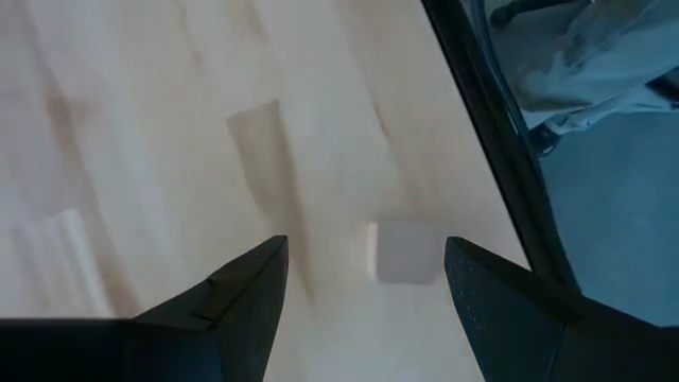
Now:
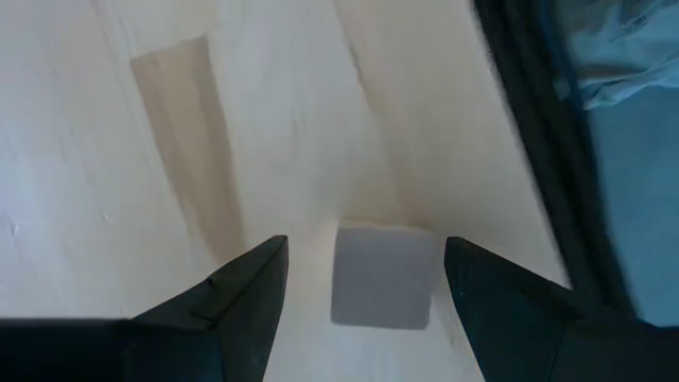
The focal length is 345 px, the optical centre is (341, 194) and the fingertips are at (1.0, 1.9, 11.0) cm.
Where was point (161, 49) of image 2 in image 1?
[248, 110]
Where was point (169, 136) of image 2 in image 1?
[254, 170]
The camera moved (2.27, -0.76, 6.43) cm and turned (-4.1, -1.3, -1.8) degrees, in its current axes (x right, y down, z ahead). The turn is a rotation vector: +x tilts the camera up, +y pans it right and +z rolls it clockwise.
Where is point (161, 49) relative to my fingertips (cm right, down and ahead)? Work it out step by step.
In image 1: (248, 110)
Lens distortion: small
Corrected for the turn = (248, 110) rotated by (4.1, 1.3, 1.8) degrees = (258, 81)
Disparity in x = 258 - 161 = 97 px
Pixels from centre = 258 - 341 = -83 px
Depth = (focal length * move right - pixels from centre * move ahead) / disparity = (345 * 2.27 - (-83) * 6.43) / 97 = (783.15 - (-533.69)) / 97 = 1316.84 / 97 = 13.6 cm
Right of the camera = (x - centre x) * depth / focal length = (161 - 341) * 13.6 / 345 = -7.1 cm
Down from the camera = (y - centre y) * depth / focal length = (49 - 194) * 13.6 / 345 = -5.7 cm
Offset = (right, down, depth) - fingertips = (-7.1, -5.7, 13.6) - (1.0, 1.9, 11.0) = (-8.1, -7.6, 2.6) cm
Between the fingers? no
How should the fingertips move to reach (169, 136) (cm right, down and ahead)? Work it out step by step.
In image 1: (254, 170)
Lens distortion: small
Corrected for the turn = (254, 170) rotated by (4.1, 1.3, 1.8) degrees = (263, 143)
Disparity in x = 263 - 169 = 94 px
Pixels from centre = 263 - 341 = -78 px
Depth = (focal length * move right - pixels from centre * move ahead) / disparity = (345 * 2.27 - (-78) * 6.43) / 94 = (783.15 - (-501.54)) / 94 = 1284.69 / 94 = 13.7 cm
Right of the camera = (x - centre x) * depth / focal length = (169 - 341) * 13.7 / 345 = -6.8 cm
Down from the camera = (y - centre y) * depth / focal length = (136 - 194) * 13.7 / 345 = -2.3 cm
Offset = (right, down, depth) - fingertips = (-6.8, -2.3, 13.7) - (1.0, 1.9, 11.0) = (-7.8, -4.2, 2.7) cm
Between the fingers? no
